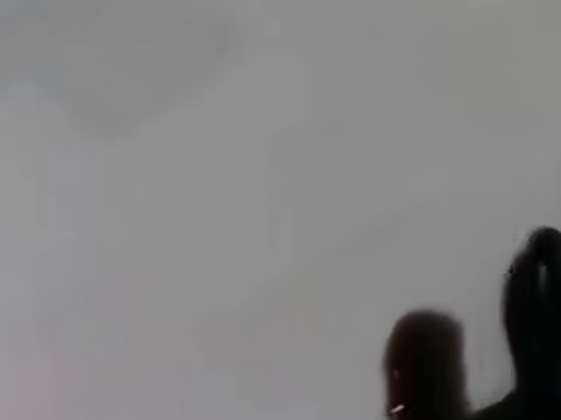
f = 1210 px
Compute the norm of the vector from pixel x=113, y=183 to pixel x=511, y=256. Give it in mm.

about 100 mm

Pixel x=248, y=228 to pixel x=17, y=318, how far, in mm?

about 59 mm

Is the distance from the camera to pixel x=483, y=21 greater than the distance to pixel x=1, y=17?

no

